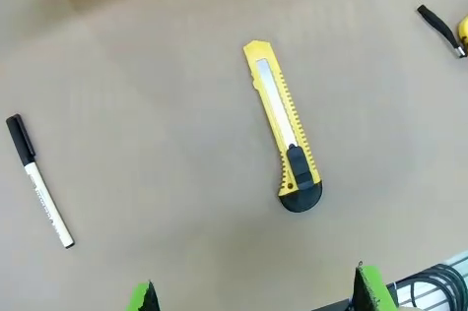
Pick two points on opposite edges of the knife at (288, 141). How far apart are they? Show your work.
Real size ≈ 14.3 cm
Edge pixels: (265, 42), (305, 210)
Size in the image = √((305 - 265)² + (210 - 42)²) = 173 px
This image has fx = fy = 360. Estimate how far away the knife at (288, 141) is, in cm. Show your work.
Depth = focal length × real size / size in the image = 360 × 14.3 / 173 = 29.8 cm
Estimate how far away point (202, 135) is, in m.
0.297
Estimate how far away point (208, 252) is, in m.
0.311
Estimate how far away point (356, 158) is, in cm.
29.4
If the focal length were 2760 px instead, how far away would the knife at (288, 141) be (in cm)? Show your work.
Depth = focal length × real size / size in the image = 2760 × 14.3 / 173 = 228.1 cm
